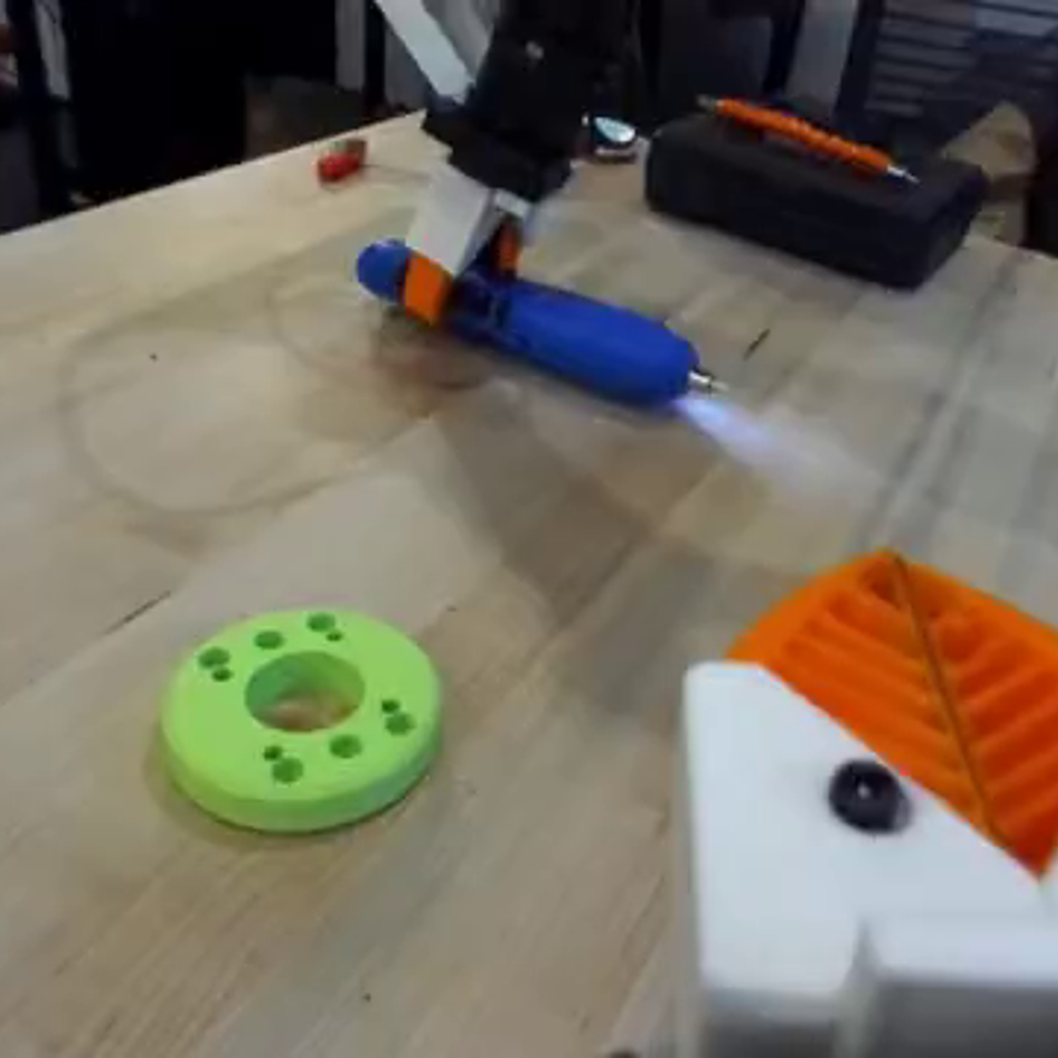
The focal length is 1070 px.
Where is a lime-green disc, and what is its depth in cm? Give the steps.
Position in the image: (298, 724)
Endpoints: (163, 721), (439, 721)
Size in the image = 439 - 163 = 276 px
True size ~ 8.6 cm
Depth = focal length * true size / size in the image = 1070 * 8.6 / 276 = 33.3 cm
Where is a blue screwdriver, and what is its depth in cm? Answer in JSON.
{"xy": [586, 339], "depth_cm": 58.3}
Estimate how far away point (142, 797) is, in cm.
33.7
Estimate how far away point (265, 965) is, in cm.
29.9
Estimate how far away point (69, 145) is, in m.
2.58
